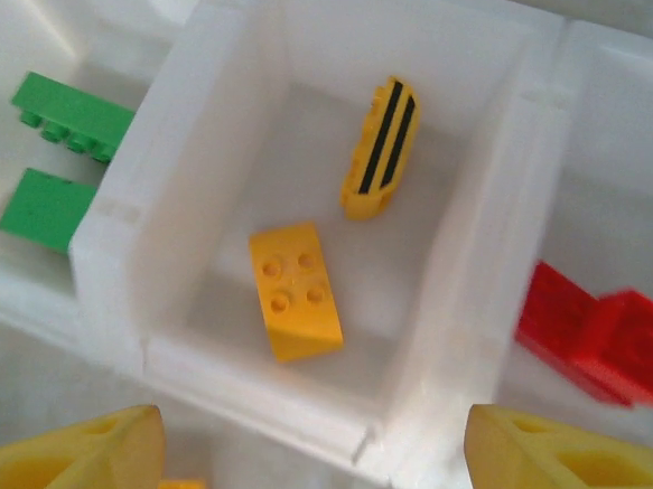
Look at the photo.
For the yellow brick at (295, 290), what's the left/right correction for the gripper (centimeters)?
Left by 0.8 centimetres
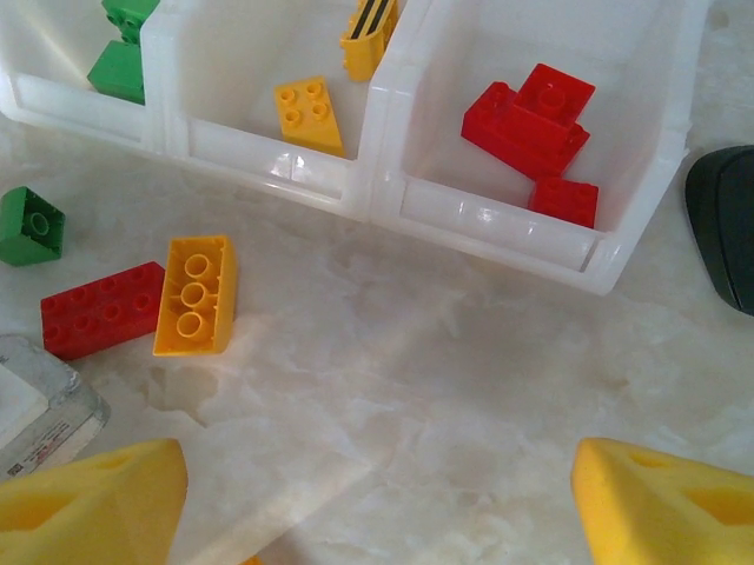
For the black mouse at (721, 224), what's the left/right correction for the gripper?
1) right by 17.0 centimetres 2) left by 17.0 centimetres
1
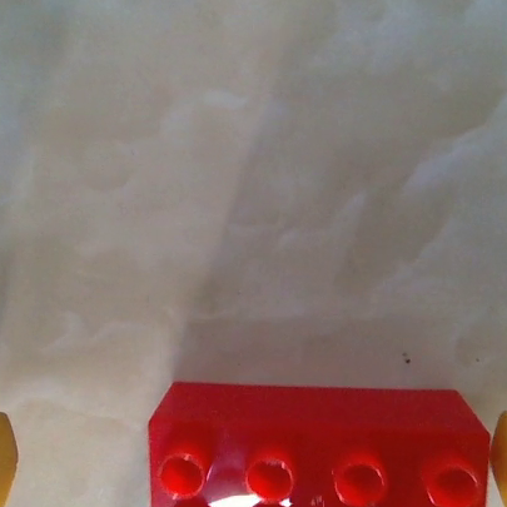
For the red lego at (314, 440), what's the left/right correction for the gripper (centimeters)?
Right by 1.1 centimetres
